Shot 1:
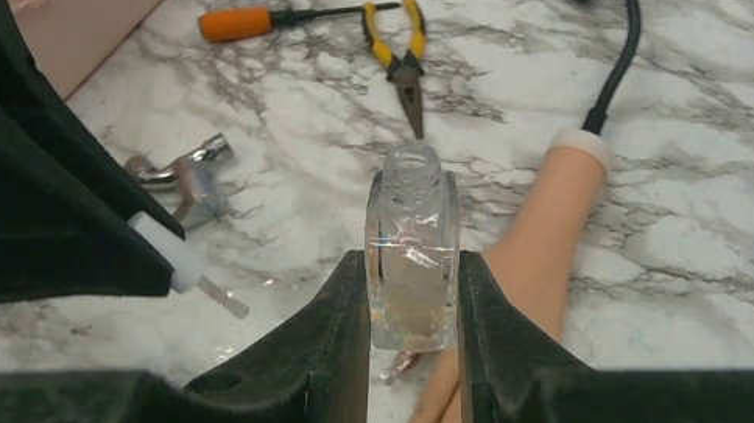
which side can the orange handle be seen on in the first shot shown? left
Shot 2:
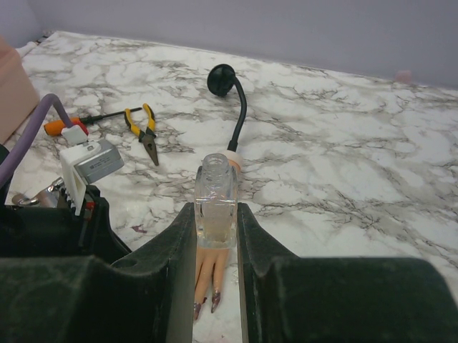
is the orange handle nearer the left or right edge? left
